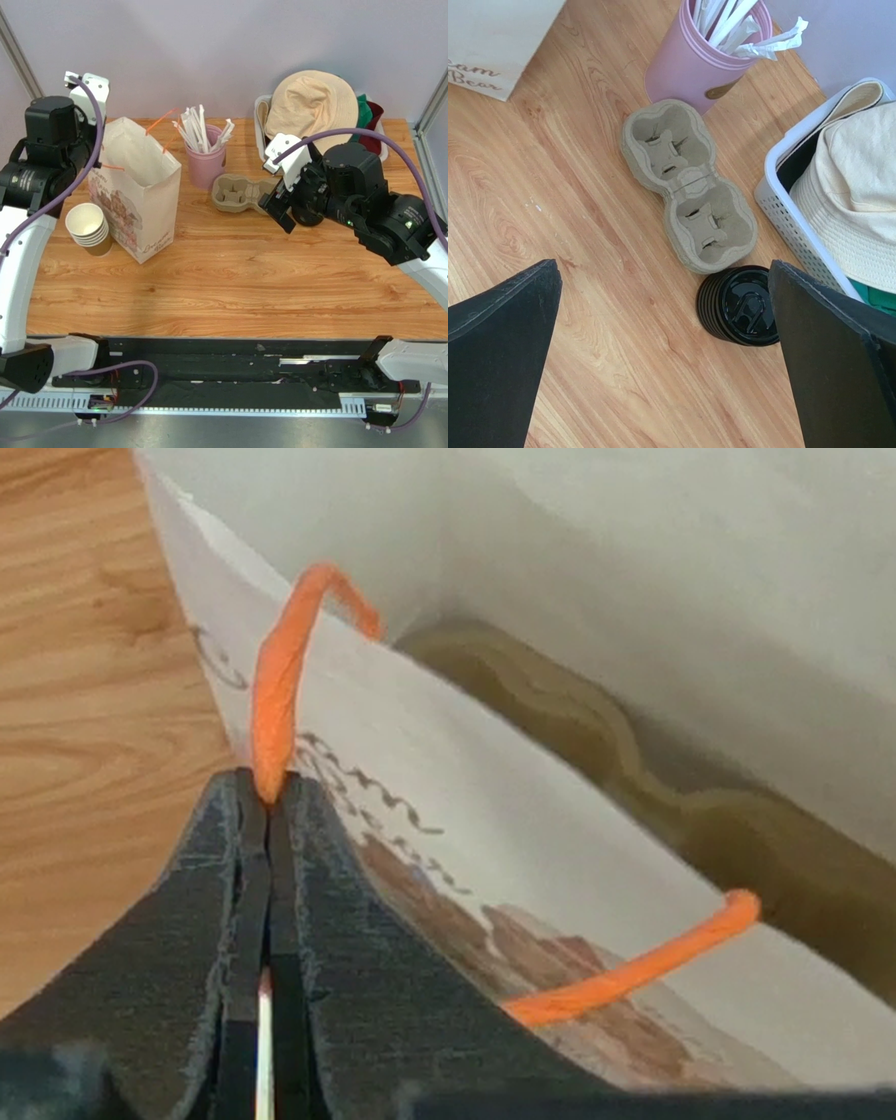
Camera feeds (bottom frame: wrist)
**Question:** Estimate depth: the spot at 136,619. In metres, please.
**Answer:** 0.559 metres.

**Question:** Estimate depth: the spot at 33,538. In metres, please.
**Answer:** 0.575 metres.

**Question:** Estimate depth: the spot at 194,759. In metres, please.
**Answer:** 0.546 metres.

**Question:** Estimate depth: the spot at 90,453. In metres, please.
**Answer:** 0.575 metres.

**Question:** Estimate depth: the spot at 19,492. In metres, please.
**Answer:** 0.580 metres.

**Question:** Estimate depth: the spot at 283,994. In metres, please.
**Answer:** 0.088 metres.

